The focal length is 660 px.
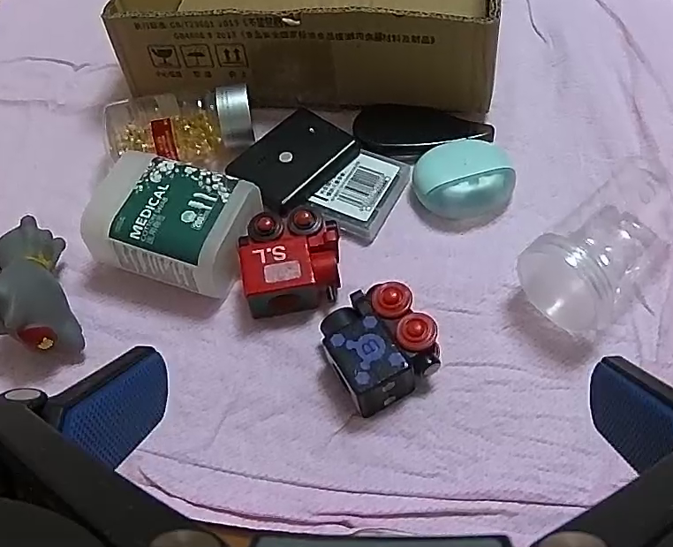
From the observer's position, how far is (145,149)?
1.225 feet

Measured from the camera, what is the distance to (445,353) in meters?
0.318

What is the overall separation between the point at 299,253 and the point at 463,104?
0.488ft

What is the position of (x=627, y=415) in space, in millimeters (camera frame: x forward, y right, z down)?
(113, 54, 28)

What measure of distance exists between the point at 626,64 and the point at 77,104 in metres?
0.400

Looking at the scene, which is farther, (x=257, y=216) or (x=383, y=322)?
(x=257, y=216)

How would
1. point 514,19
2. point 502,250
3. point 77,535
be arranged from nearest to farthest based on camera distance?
point 77,535, point 502,250, point 514,19

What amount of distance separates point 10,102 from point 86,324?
22.6cm

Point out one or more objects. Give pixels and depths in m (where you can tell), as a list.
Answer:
- red block (288, 262): 0.323 m
- capsule bottle (177, 124): 0.373 m
- open cardboard box (313, 49): 0.376 m
- pink cloth (668, 93): 0.397 m
- teal case (459, 178): 0.352 m
- clear cup (589, 275)

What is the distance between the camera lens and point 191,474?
292mm

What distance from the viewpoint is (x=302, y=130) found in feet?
1.259

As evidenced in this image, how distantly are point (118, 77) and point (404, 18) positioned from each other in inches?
9.06

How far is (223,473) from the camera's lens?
0.292 metres

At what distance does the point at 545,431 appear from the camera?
29.0cm

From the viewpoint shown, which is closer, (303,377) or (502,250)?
(303,377)

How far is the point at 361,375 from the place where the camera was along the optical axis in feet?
0.940

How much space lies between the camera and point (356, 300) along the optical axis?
0.311 metres

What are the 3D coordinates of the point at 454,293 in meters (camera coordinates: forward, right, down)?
(0.337, 0.061, 0.011)
